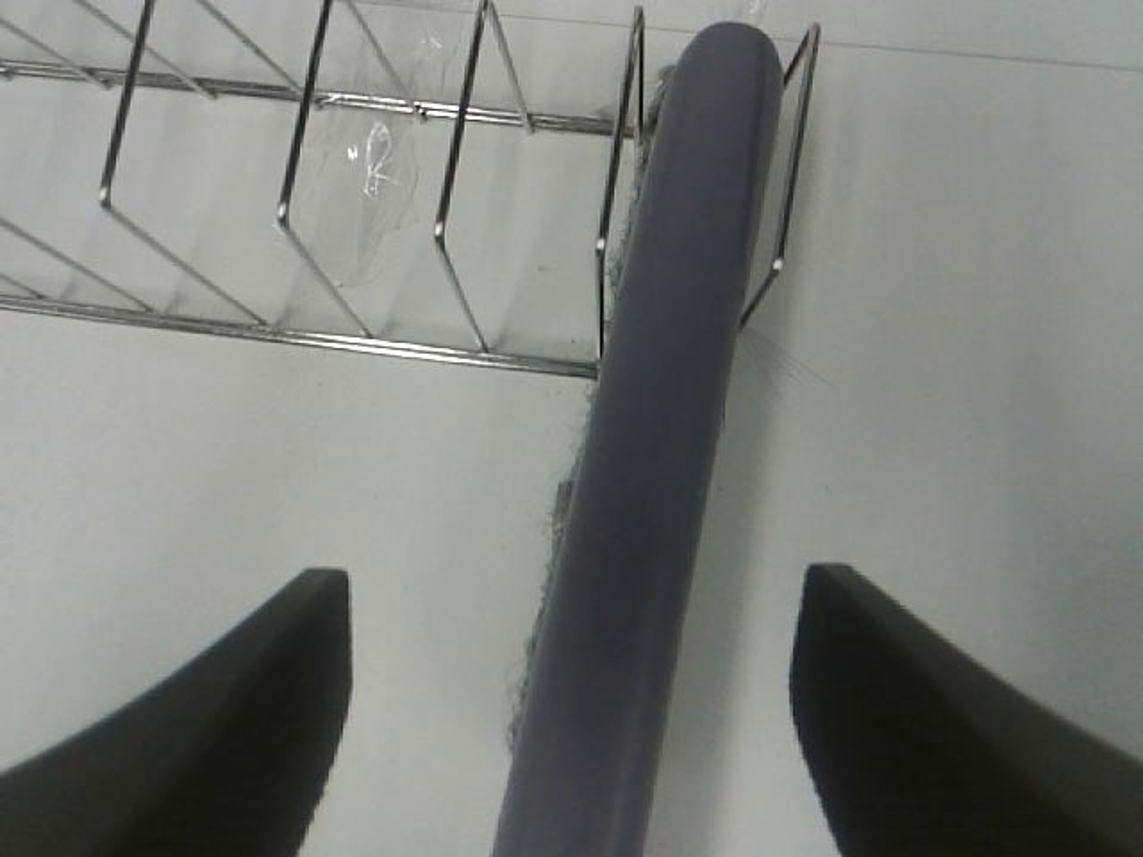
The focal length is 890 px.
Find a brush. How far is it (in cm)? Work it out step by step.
Pixel: (670, 357)
Edge pixels: (586, 434), (713, 457)
Size in pixels = √((713 − 586)² + (457 − 434)²) = 129 px
Real size ≈ 2.8 cm
Distance = focal length × real size / size in pixels = 890 × 2.8 / 129 = 19.3 cm
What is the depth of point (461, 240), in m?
0.310
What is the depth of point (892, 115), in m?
0.308
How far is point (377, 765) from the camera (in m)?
0.286
